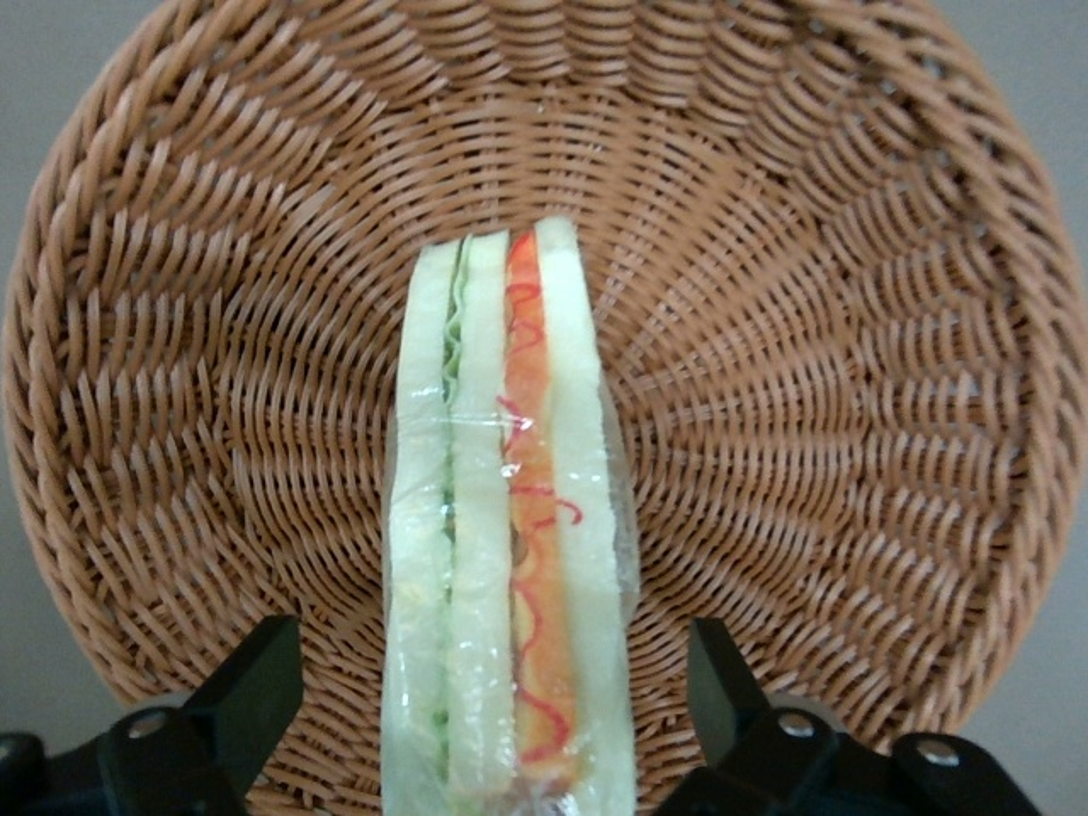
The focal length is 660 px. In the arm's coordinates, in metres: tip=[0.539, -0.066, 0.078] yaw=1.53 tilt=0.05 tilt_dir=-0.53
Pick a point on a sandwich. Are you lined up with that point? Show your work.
Sandwich: pixel (509, 561)
Where the gripper would land: (499, 628)
Gap right in the image ~ 0.005 m
Gap up in the image ~ 0.028 m
Image right, in the arm's axes = (cos(yaw), sin(yaw)) = (cos(1.53), sin(1.53)) = (0.041, 0.999)
Image up, in the arm's axes = (-sin(yaw), cos(yaw)) = (-0.999, 0.041)
Move = gap right * image right + gap up * image up = 0.005 * (0.041, 0.999) + 0.028 * (-0.999, 0.041) = (-0.028, 0.006) m
Goal = tip + move = (0.539, -0.066) + (-0.028, 0.006) = (0.511, -0.060) m
Distance to move = sqrt((-0.028)**2 + 0.006**2) = 0.029 m
Lined up (within 0.02 m)? 0.029 >= 0.02, so no
